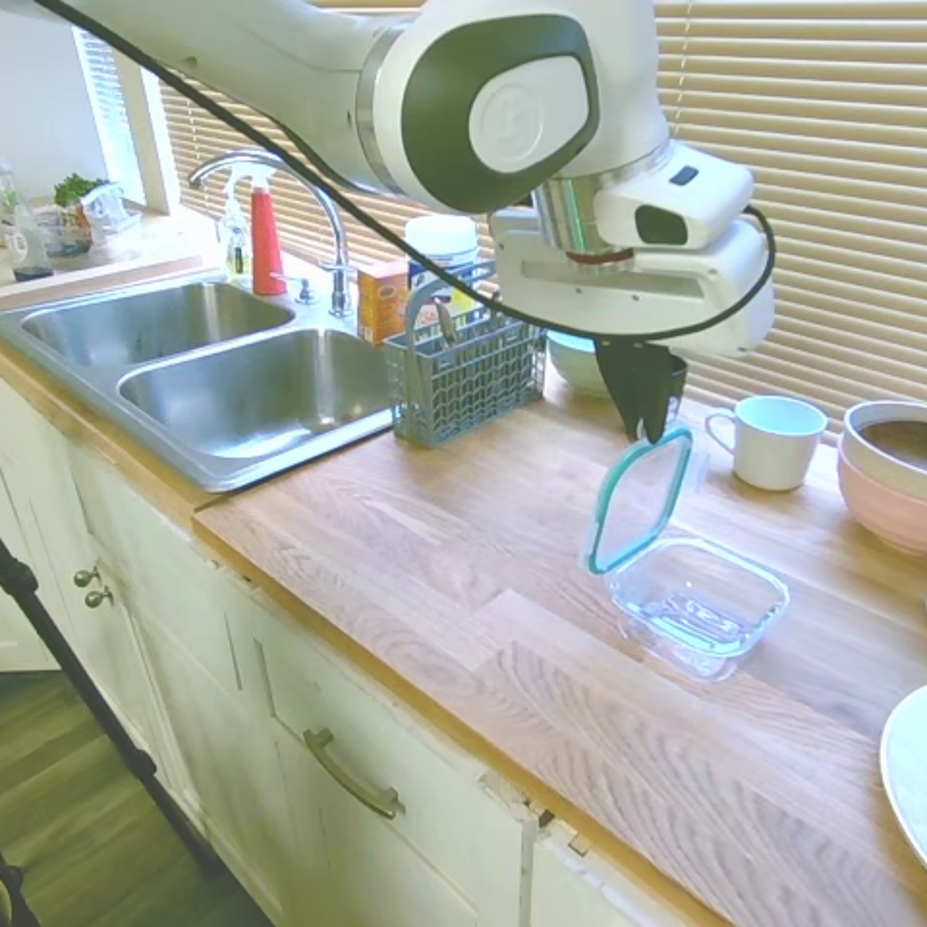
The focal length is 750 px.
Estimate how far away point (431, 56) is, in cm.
33.5
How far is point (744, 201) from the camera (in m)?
0.422
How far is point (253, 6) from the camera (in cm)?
38.1
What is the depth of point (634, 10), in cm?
38.0
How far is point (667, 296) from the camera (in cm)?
46.8
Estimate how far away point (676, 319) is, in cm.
47.5
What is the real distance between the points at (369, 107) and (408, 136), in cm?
3.6
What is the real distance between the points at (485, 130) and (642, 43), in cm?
11.2
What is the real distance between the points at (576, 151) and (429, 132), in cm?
8.5
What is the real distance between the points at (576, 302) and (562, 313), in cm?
1.8
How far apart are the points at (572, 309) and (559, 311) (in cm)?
1.3
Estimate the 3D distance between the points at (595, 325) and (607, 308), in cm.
2.1
